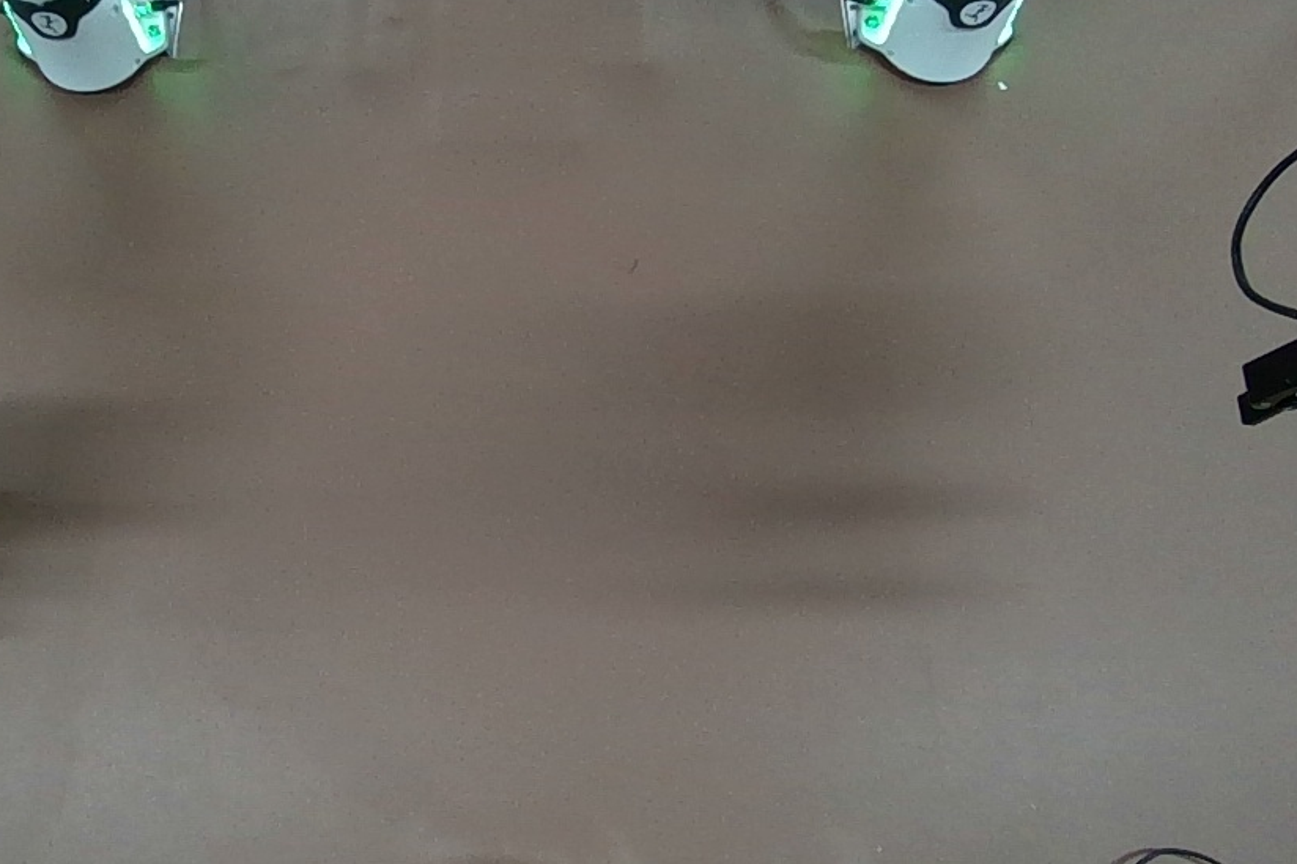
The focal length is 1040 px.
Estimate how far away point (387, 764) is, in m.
1.010
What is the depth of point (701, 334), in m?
1.163
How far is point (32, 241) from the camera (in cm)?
122.8
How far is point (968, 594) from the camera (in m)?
1.054
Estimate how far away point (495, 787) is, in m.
1.001
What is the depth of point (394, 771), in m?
1.008
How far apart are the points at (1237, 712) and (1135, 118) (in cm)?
69.1
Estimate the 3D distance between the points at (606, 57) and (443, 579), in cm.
67.5
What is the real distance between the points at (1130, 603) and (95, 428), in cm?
110.2
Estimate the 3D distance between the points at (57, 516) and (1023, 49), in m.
1.259
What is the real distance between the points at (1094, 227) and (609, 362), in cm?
59.2
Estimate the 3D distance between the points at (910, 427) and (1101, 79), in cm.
54.4
